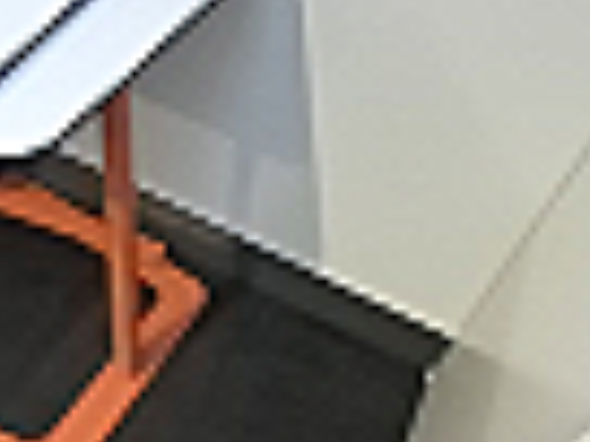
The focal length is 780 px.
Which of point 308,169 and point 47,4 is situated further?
point 308,169

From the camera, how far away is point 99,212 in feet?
4.593

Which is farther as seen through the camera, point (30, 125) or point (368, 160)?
point (368, 160)

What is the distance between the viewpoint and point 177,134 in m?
1.239

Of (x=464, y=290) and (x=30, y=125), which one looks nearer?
(x=30, y=125)

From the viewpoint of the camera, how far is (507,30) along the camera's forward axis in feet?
2.944

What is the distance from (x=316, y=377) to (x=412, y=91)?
20.50 inches

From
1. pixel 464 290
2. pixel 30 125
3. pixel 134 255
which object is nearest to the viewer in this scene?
pixel 30 125

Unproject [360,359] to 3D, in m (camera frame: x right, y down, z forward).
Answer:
(0.113, 0.240, 1.324)

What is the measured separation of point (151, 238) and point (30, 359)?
309 mm

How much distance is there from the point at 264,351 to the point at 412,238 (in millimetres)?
322

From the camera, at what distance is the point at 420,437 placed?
1131mm

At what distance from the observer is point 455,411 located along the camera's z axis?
97.8 centimetres

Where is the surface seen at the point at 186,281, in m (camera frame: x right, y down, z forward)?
(-0.180, 0.106, 1.358)

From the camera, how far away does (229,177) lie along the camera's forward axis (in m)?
1.251

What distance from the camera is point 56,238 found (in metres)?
1.347

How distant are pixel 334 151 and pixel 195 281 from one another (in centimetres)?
38.6

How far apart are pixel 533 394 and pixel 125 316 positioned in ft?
1.937

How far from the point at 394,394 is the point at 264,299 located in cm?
28.1

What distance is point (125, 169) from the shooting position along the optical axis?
891 millimetres

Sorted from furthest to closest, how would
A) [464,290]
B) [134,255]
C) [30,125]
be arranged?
[464,290] > [134,255] > [30,125]

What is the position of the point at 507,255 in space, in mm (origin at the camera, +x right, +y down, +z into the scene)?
(311, 51, 1108)

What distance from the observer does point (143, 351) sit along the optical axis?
1245mm
